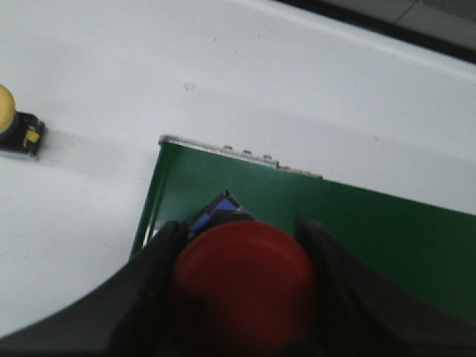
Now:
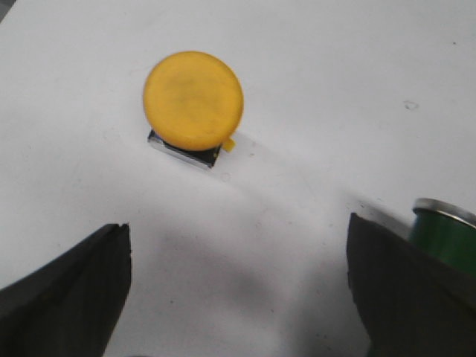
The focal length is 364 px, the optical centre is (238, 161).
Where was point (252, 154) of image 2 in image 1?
[72, 142]
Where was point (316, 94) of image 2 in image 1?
[115, 91]
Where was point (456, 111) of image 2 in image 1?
[223, 83]
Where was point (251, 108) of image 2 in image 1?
[65, 110]
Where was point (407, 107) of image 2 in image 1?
[186, 87]
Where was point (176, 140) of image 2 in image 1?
out of view
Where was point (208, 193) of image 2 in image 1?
[41, 177]
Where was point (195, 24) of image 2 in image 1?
[12, 60]
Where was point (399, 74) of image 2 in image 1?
[176, 66]
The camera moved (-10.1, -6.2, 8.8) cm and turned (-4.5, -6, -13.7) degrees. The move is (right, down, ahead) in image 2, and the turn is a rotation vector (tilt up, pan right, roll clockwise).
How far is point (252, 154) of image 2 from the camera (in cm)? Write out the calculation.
Match in image 1: (72, 142)
Lens distortion: small
Without the rotation = (72, 142) rotated by (4.5, 6, 13.7) degrees = (126, 81)
Disparity in x = 126 - 252 = -126 px
Pixels from centre = 126 - 238 = -112 px
Depth = (focal length · move right - pixels from centre · move ahead) / disparity = (364 · (-10.1) - (-112) · 8.8) / (-126) = (-3676.4 - (-985.6)) / (-126) = -2690.8 / (-126) = 21.4 cm
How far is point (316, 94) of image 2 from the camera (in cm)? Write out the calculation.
Match in image 1: (115, 91)
Lens distortion: small
Without the rotation = (115, 91) rotated by (4.5, 6, 13.7) degrees = (177, 41)
Disparity in x = 177 - 316 = -139 px
Pixels from centre = 177 - 238 = -61 px
Depth = (focal length · move right - pixels from centre · move ahead) / disparity = (364 · (-10.1) - (-61) · 8.8) / (-139) = (-3676.4 - (-536.8)) / (-139) = -3139.6 / (-139) = 22.6 cm
